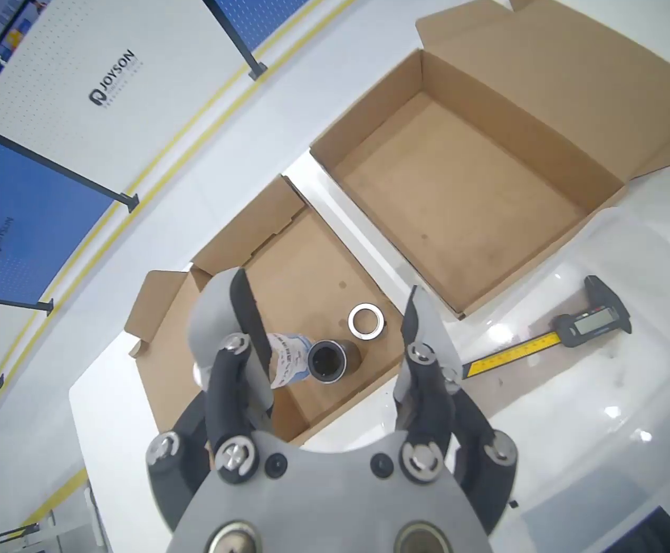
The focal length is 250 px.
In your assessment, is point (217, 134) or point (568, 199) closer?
point (568, 199)

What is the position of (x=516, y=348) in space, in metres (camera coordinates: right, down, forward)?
(0.209, 0.082, 0.283)

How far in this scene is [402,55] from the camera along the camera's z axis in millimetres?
1444

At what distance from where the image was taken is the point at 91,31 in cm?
126.4

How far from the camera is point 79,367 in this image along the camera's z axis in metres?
1.876

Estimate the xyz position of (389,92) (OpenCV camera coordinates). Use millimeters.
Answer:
(82, -278, 384)

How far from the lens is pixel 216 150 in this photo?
1829mm

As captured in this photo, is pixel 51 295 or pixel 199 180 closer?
pixel 199 180

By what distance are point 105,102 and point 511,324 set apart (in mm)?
2456

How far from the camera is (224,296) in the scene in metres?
0.106

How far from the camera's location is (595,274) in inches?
10.99

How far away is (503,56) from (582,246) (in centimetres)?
27.0

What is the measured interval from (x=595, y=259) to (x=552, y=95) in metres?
0.199

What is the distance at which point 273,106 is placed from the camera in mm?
1723

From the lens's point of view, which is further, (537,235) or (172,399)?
(172,399)

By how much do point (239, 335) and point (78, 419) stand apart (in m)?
0.788

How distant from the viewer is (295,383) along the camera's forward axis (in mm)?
370

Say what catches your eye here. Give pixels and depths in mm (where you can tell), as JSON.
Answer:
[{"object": "metal ring", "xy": [367, 321]}, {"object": "black sleeve", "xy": [328, 361], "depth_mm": 297}, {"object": "small white bottle", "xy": [286, 359], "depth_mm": 277}]
